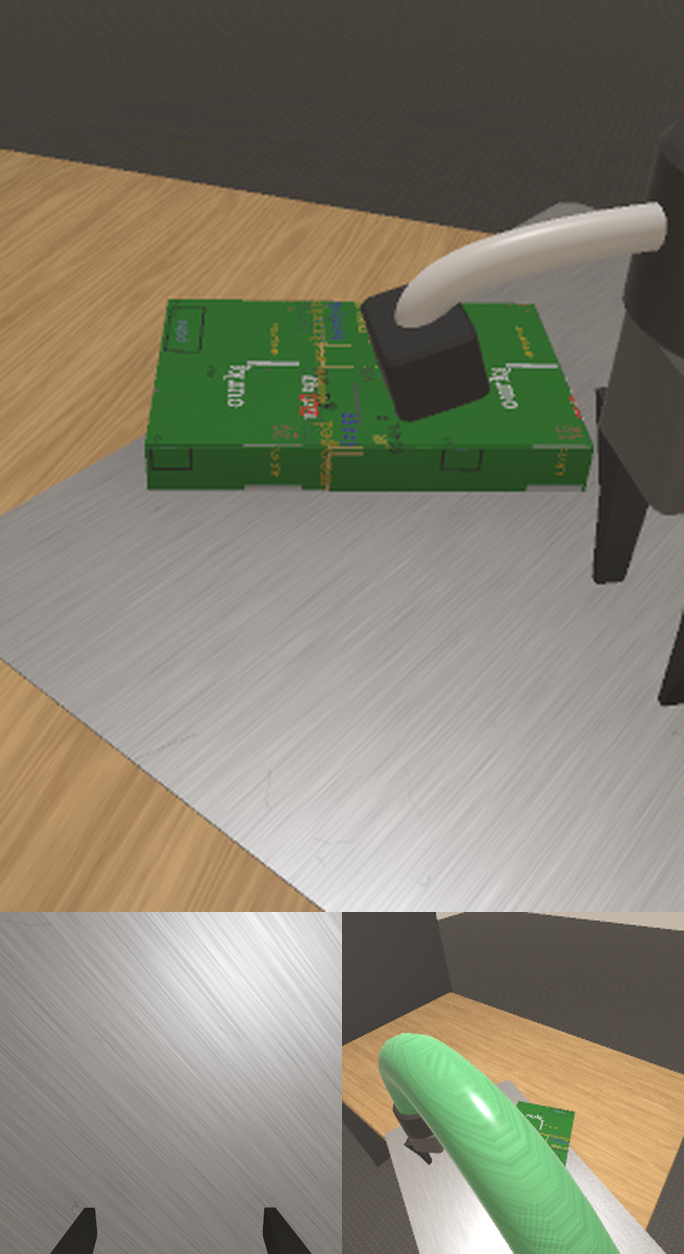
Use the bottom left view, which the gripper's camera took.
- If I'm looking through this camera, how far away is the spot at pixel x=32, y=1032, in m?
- Depth: 0.137m.
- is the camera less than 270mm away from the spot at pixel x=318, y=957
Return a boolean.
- true
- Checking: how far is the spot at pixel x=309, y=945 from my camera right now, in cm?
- 12.9cm, roughly.
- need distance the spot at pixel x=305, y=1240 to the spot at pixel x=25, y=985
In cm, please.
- About 14.4cm apart.
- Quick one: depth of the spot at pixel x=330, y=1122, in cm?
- Its depth is about 14.9cm.
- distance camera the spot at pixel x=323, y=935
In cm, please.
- Looks like 12.8cm.
